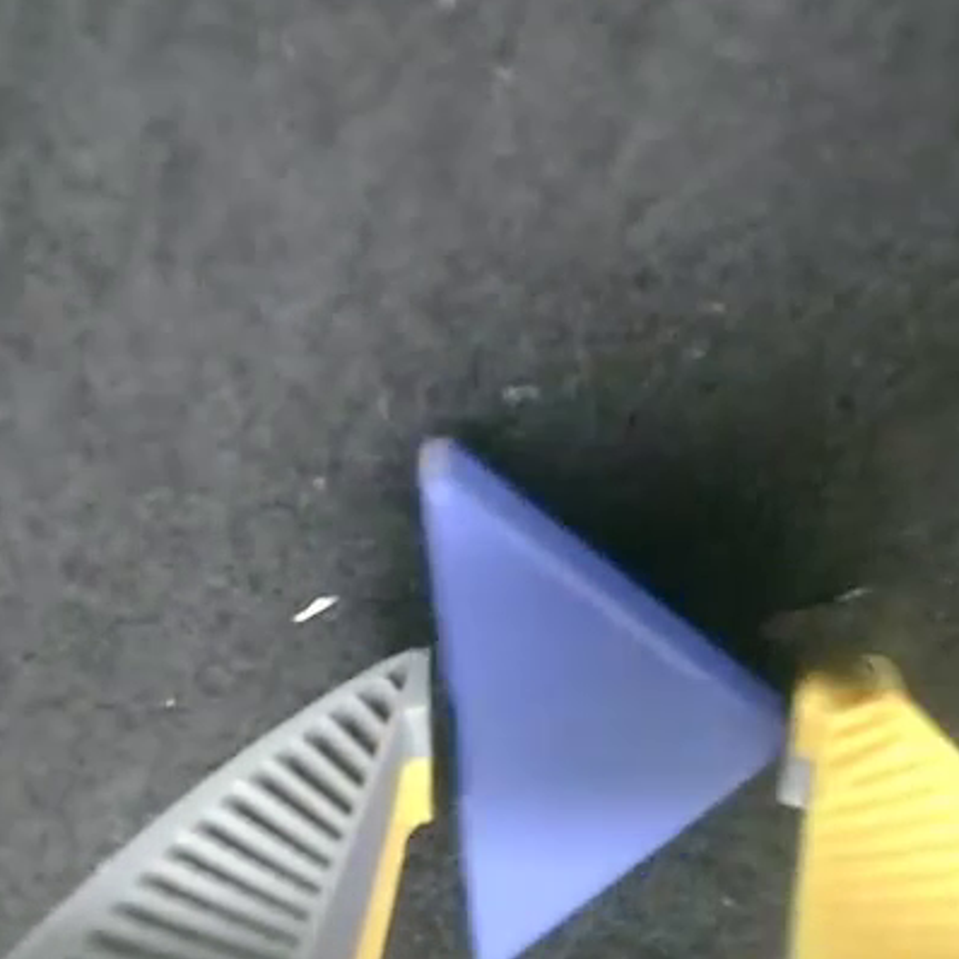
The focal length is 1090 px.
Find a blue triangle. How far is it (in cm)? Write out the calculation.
Location: (562, 719)
Edges: (452, 708), (747, 674)
Size in the image = √((747 - 452)² + (708 - 674)²) = 297 px
True size ≈ 2.9 cm
Distance = focal length · true size / size in the image = 1090 · 2.9 / 297 = 10.6 cm
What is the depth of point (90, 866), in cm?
12.1
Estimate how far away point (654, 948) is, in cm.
12.9
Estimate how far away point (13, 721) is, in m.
0.110
